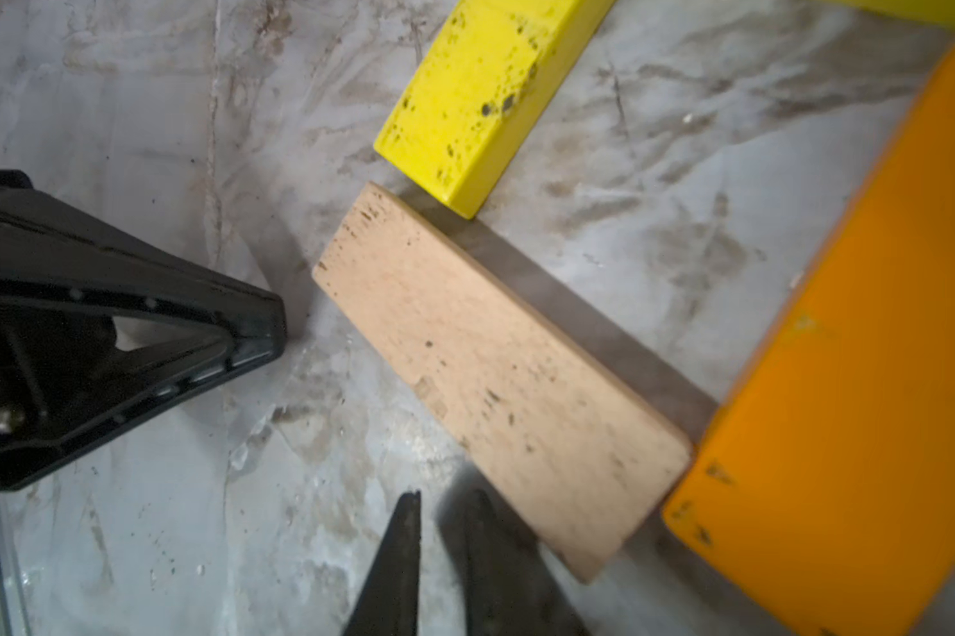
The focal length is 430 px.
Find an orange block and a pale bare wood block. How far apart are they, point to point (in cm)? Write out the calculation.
Orange block: pixel (898, 402), depth ≈ 5.9 cm
Pale bare wood block: pixel (565, 439), depth ≈ 7.9 cm
Offset in the image plane ≈ 4.2 cm
Depth offset = 7.9 - 5.9 = 2.0 cm
Total distance = √(offset in the image plane² + depth offset²) = √(4.2² + 2.0²) = 4.7 cm
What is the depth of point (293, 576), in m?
0.119
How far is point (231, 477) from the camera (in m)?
0.136
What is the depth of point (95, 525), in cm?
16.7
